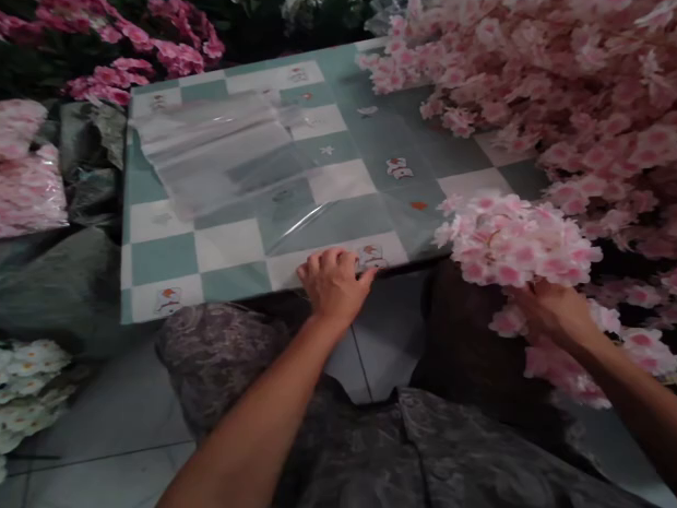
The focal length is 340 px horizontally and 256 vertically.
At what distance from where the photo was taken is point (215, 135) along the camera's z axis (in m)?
0.660

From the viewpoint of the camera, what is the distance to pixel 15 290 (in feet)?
2.229

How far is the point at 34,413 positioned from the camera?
0.830 m

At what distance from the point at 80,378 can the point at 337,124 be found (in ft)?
3.344

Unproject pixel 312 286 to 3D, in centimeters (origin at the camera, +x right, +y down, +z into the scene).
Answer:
(-3.2, 5.7, 46.1)

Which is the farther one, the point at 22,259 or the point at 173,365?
the point at 22,259

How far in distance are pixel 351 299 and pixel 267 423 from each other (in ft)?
0.621

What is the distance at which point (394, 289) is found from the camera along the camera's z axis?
954 mm

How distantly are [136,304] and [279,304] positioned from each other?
15.41 inches

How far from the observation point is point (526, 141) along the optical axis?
523mm

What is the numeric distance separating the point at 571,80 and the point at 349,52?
0.488 m

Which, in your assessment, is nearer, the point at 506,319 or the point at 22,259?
the point at 506,319

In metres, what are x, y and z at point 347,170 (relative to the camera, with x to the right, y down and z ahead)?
(0.017, -0.190, 0.585)

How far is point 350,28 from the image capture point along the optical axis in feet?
3.068

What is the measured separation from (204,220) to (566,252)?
0.523 m

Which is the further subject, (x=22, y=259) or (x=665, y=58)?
(x=22, y=259)

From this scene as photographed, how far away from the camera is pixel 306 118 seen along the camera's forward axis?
0.654m

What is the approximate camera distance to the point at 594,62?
37.2cm

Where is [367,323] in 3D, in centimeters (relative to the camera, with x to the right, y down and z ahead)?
(8.0, 24.2, 91.7)

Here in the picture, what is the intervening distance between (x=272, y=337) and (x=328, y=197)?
298 mm

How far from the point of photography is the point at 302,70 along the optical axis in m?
0.727
